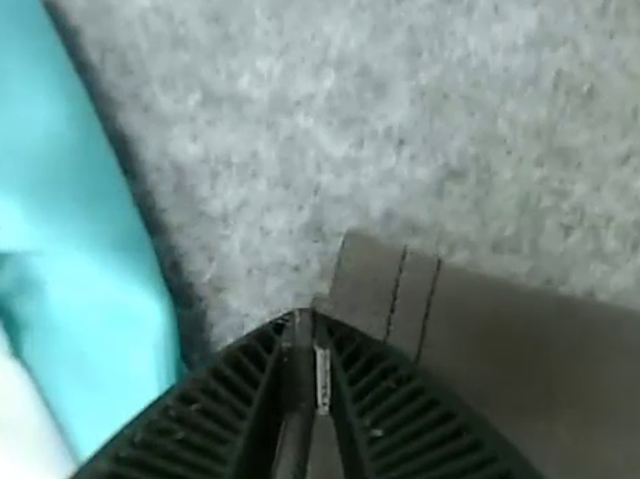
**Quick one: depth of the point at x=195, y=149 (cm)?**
12.0 centimetres.

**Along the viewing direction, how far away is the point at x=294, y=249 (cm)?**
12.6 centimetres.

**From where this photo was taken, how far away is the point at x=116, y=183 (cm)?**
11.7 centimetres.

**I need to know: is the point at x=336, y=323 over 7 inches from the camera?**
Nope.

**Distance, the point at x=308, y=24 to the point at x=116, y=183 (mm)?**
45 millimetres.

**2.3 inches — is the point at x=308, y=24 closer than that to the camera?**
Nope.

